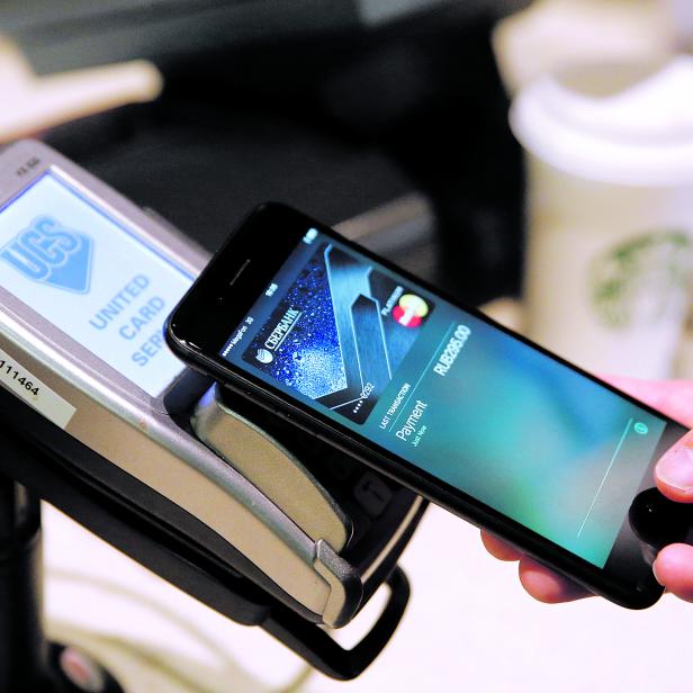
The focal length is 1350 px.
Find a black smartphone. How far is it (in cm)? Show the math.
Location: (432, 397)
Edge pixels: (207, 267), (684, 532)
Size in the image = sqrt((684 - 207)^2 + (532 - 267)^2) = 546 px
Physical size ≈ 13.0 cm
Depth = focal length * physical size / size in the image = 1350 * 13.0 / 546 = 32.1 cm
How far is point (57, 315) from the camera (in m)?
0.307
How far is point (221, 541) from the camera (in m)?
0.305
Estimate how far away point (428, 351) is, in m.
0.327
